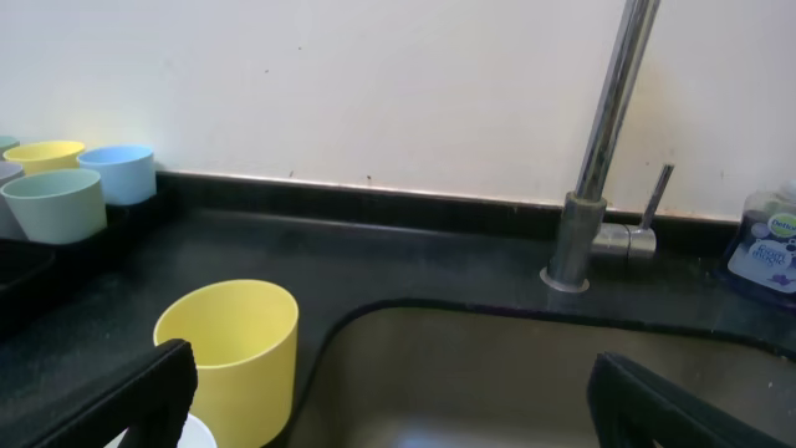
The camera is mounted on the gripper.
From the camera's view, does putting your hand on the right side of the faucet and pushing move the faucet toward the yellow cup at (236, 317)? yes
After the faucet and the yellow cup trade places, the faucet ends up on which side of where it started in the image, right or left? left
